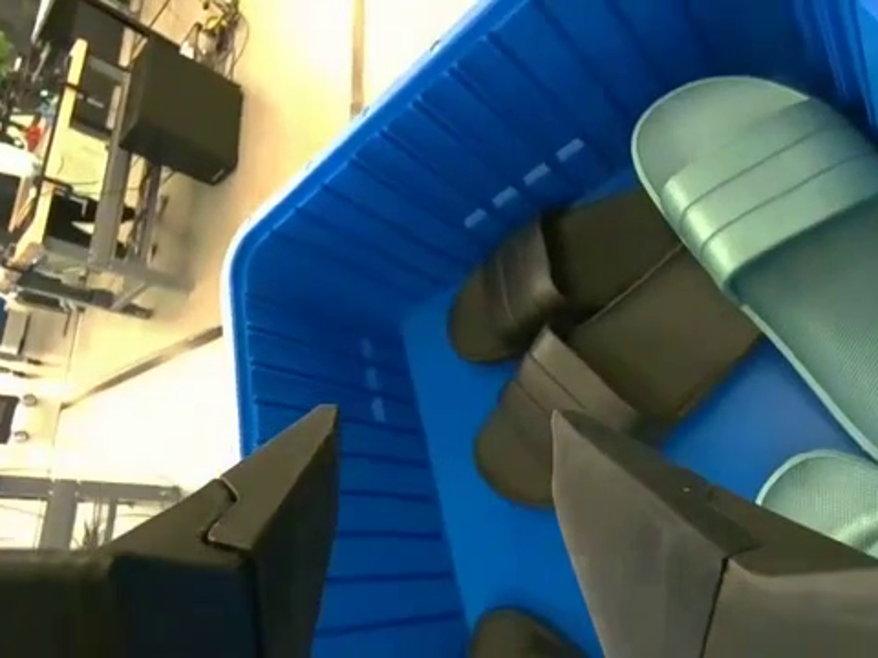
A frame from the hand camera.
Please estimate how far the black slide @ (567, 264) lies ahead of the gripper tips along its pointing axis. 36.5 cm
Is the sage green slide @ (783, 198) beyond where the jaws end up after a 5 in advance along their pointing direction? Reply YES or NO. YES
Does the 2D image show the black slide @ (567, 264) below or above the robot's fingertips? above
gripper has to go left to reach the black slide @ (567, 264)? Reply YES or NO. NO
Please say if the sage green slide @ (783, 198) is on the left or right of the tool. right
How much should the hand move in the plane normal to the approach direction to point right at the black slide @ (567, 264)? right: 11.9 cm; down: 5.2 cm
